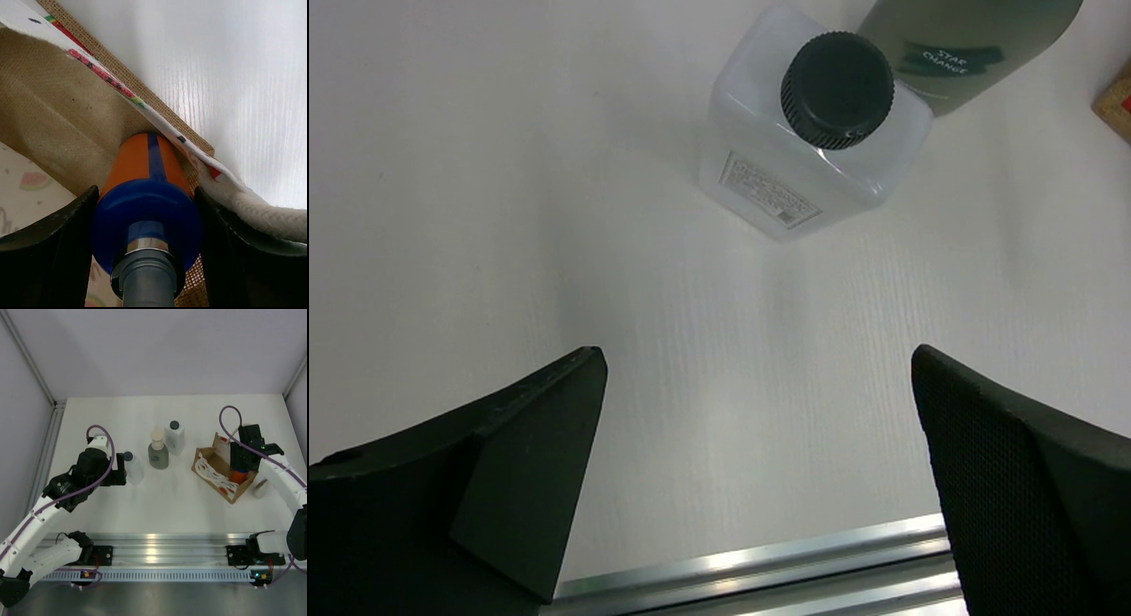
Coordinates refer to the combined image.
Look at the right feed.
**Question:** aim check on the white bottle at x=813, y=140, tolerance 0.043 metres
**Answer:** yes

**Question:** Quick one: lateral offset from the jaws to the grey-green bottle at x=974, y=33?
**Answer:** Around 10.1 centimetres to the right.

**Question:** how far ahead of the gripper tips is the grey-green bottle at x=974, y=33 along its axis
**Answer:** Something like 16.7 centimetres.

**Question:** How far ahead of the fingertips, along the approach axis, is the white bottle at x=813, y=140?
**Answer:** Roughly 6.9 centimetres.

